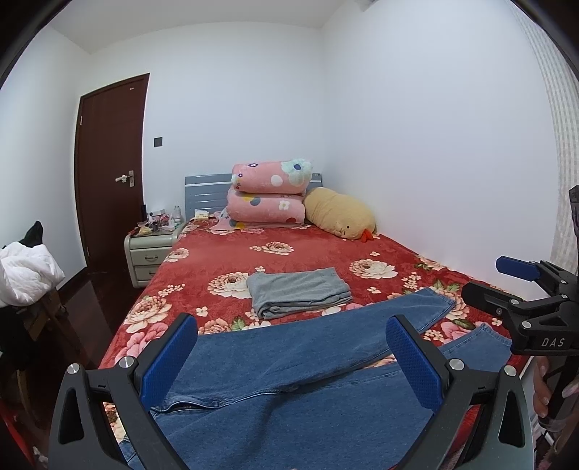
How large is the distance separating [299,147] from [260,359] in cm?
195.4

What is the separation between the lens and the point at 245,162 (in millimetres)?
1897

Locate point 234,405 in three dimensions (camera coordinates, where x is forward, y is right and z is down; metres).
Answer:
(0.299, -0.094, 0.257)

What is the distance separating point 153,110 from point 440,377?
7.824ft

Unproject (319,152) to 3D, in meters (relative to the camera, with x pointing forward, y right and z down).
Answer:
(2.016, 0.276, -0.954)

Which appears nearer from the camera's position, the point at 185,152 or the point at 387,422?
the point at 387,422

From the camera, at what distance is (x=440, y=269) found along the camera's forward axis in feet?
2.472

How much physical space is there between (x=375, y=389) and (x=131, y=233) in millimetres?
1891

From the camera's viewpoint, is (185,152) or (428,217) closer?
(428,217)

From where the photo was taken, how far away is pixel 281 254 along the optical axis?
3.668 ft

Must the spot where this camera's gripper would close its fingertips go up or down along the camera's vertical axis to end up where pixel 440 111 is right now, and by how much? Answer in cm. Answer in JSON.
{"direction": "up", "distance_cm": 61.8}

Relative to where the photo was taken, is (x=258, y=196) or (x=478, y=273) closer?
(x=478, y=273)

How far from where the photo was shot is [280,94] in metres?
1.748

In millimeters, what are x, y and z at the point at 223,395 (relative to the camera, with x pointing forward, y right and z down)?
(325, -121, 258)

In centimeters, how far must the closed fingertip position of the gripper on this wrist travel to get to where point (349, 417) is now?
31.5

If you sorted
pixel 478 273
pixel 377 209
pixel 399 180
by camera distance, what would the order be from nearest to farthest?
1. pixel 478 273
2. pixel 399 180
3. pixel 377 209

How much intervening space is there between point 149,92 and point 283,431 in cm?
251.6

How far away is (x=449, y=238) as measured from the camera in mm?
759

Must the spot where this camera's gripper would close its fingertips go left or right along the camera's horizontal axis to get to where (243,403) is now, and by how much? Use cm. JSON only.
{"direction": "left", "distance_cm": 7.9}

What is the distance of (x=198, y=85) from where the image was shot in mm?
1529

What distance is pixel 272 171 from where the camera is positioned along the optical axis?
57.71 inches

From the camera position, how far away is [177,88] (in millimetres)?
1481

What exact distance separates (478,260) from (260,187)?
133.5 centimetres

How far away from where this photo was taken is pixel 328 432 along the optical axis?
10.56 inches

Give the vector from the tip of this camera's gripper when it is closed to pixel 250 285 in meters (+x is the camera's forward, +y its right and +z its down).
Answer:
(0.591, -0.133, 0.079)

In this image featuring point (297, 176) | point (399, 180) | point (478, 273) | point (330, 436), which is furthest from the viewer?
point (297, 176)

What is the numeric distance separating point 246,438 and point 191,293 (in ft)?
1.854
